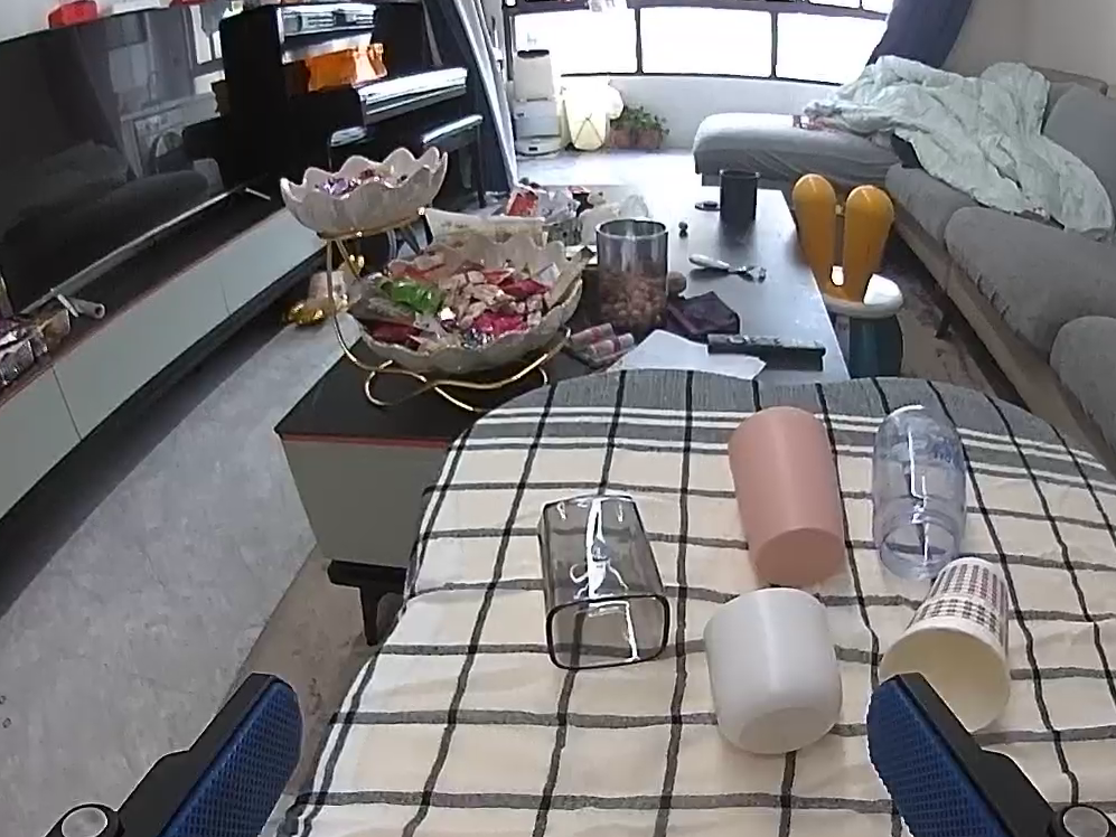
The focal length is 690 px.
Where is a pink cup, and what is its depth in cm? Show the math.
Position in the image: (781, 459)
Edge pixels: (739, 506), (838, 488)
Size in pixels = sqrt((838 - 739)**2 + (506 - 488)**2) = 101 px
Physical size ~ 6.6 cm
Depth = focal length * physical size / size in pixels = 690 * 6.6 / 101 = 45.1 cm
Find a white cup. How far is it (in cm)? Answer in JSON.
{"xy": [769, 646], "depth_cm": 32.2}
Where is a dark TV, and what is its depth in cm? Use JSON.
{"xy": [78, 115], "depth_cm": 130.0}
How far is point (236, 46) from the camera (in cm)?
185.4
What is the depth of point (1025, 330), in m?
1.161
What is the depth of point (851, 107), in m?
2.414
